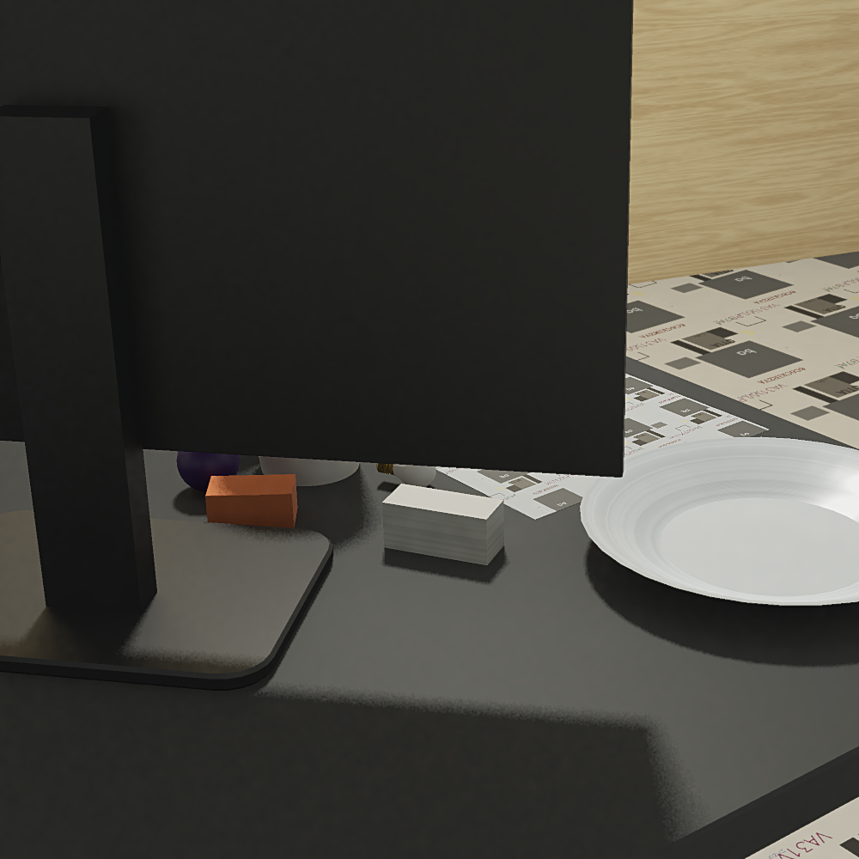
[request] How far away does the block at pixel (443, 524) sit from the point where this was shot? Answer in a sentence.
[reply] From the look of it, the block at pixel (443, 524) is 986 millimeters from the camera.
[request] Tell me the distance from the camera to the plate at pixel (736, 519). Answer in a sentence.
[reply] The plate at pixel (736, 519) sits 1022 millimeters from the camera.
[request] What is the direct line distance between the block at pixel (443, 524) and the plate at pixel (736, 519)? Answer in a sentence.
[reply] The block at pixel (443, 524) and the plate at pixel (736, 519) are 179 millimeters apart.
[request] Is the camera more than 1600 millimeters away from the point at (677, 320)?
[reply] yep
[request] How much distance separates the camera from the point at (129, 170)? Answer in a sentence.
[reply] The photo places the point at (129, 170) at a depth of 851 millimeters.
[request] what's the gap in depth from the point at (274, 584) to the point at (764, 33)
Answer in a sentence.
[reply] Depth-wise, the point at (764, 33) exceeds the point at (274, 584) by 2756 millimeters.
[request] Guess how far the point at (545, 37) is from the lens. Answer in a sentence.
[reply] In camera coordinates, the point at (545, 37) has a depth of 784 millimeters.
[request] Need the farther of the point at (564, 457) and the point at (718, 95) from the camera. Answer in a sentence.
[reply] Of the point at (564, 457) and the point at (718, 95), the camera is farther from the point at (718, 95).
